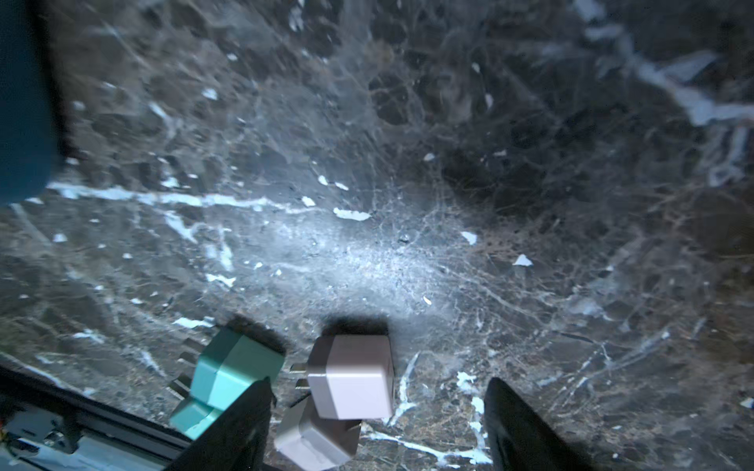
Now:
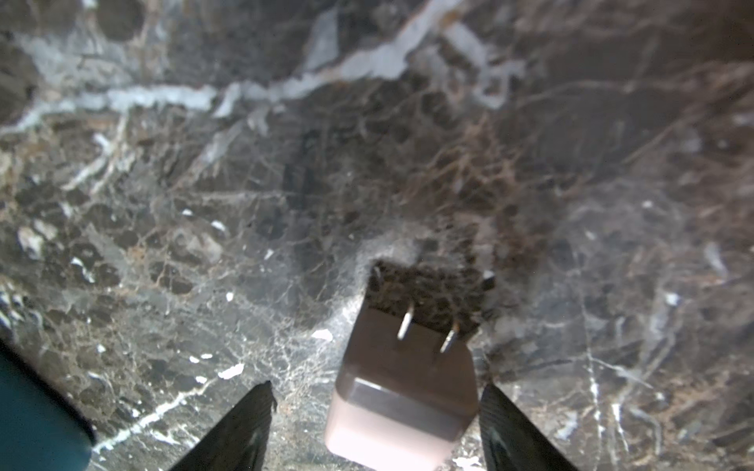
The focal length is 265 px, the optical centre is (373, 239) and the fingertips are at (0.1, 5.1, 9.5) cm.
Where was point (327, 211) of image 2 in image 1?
[573, 161]
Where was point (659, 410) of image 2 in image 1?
[600, 390]
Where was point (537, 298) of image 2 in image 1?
[616, 298]
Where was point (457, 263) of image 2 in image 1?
[603, 250]
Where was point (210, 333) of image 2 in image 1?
[372, 172]
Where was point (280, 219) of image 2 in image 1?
[539, 138]
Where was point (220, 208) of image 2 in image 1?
[506, 90]
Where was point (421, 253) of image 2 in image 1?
[592, 229]
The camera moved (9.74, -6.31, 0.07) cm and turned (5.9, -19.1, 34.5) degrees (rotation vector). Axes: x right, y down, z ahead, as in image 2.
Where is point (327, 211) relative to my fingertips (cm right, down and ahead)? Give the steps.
Match in image 1: (573, 161)
Lens distortion: small
Without the rotation = (573, 161) rotated by (-5.9, 19.1, -34.5) degrees = (629, 12)
Disparity in x = 629 - 327 = 302 px
Pixels from centre = 629 - 373 = 256 px
Depth = (focal length * move right - pixels from centre * move ahead) / disparity = (265 * 9.74 - 256 * 0.07) / 302 = (2581.1 - 17.92) / 302 = 2563.18 / 302 = 8.5 cm
Right of the camera = (x - centre x) * depth / focal length = (327 - 373) * 8.5 / 265 = -1.5 cm
Down from the camera = (y - centre y) * depth / focal length = (211 - 239) * 8.5 / 265 = -0.9 cm
Offset = (right, down, depth) - fingertips = (-1.5, -0.9, 8.5) - (0.1, 5.1, 9.5) = (-1.6, -6.0, -1.0) cm
Between the fingers? no
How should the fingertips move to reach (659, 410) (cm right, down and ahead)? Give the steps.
Match in image 1: (600, 390)
Lens distortion: small
Without the rotation = (600, 390) rotated by (-5.9, 19.1, -34.5) degrees = (954, 229)
Disparity in x = 954 - 659 = 295 px
Pixels from centre = 954 - 373 = 581 px
Depth = (focal length * move right - pixels from centre * move ahead) / disparity = (265 * 9.74 - 581 * 0.07) / 295 = (2581.1 - 40.67) / 295 = 2540.43 / 295 = 8.6 cm
Right of the camera ≈ 9.4 cm
Down from the camera ≈ 5.2 cm
Offset = (right, down, depth) - fingertips = (9.4, 5.2, 8.6) - (0.1, 5.1, 9.5) = (9.3, 0.1, -0.9) cm
Between the fingers? no
